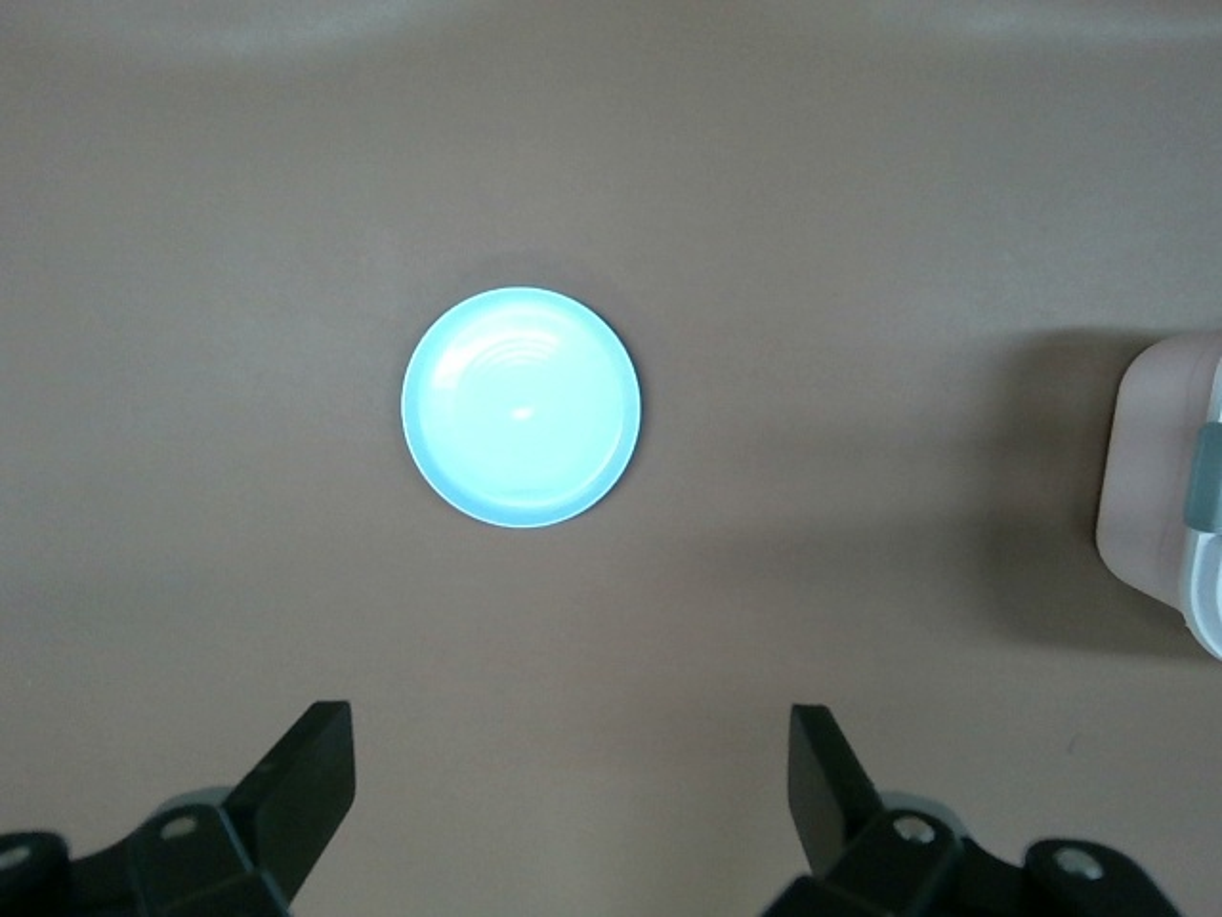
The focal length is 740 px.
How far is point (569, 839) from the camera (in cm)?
62.3
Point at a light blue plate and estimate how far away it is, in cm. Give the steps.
Pixel: (520, 386)
Edges: (401, 407), (640, 407)
Size in pixels = 640 - 401 = 239 px
Actual size ≈ 18.7 cm
Depth = focal length * actual size / size in pixels = 740 * 18.7 / 239 = 57.9 cm
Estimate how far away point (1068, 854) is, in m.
0.097
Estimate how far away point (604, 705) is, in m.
0.611
